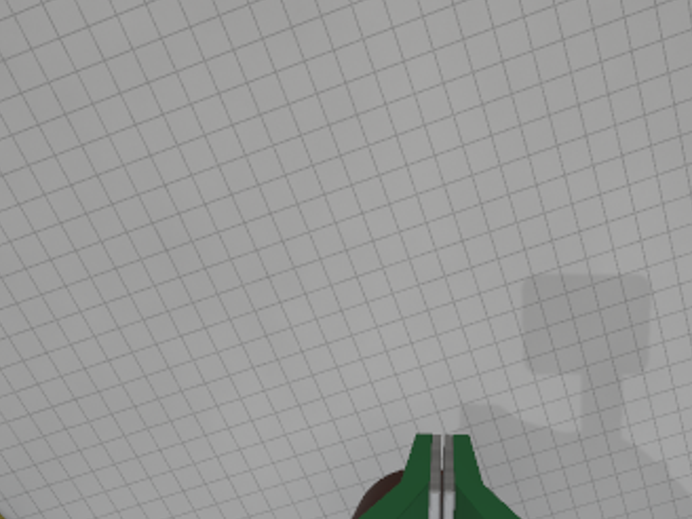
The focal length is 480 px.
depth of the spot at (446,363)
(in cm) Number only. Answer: 17.9
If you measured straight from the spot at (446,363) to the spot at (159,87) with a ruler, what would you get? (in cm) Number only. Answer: 13.5
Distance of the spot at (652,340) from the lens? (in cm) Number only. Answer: 16.1
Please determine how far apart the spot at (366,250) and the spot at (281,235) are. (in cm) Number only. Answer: 3.0
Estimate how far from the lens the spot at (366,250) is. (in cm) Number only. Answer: 17.9
